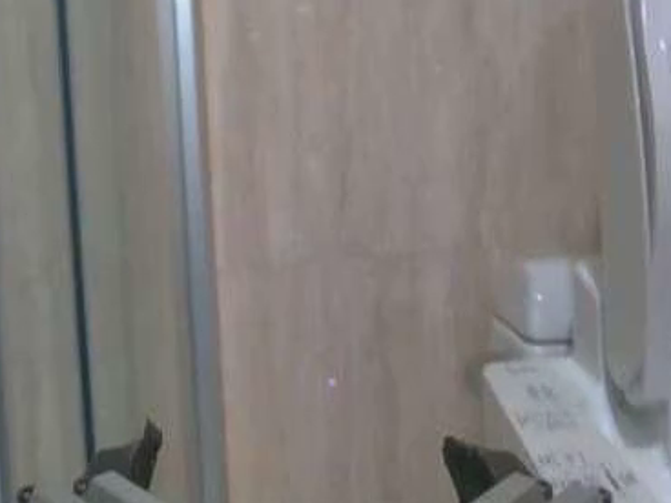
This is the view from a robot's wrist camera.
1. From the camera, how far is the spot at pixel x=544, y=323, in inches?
26.1 in.
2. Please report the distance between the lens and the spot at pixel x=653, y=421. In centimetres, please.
50.9 cm.
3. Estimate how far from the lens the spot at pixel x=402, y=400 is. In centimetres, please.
79.9 cm.
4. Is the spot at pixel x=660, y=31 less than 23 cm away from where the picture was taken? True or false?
False.
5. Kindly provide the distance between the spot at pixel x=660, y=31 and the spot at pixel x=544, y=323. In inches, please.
10.1 in.
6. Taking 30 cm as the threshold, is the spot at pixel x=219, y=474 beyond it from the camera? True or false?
True.
